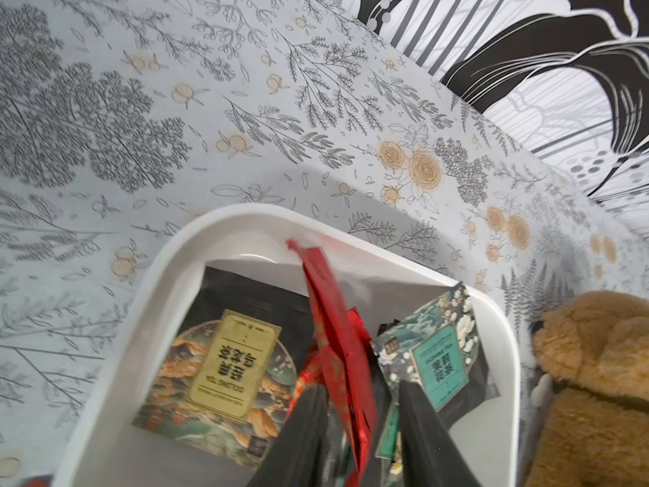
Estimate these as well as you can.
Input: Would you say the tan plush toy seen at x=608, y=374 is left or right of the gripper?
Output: right
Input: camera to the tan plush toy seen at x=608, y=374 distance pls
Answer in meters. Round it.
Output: 0.26 m
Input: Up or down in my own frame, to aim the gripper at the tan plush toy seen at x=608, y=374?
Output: down
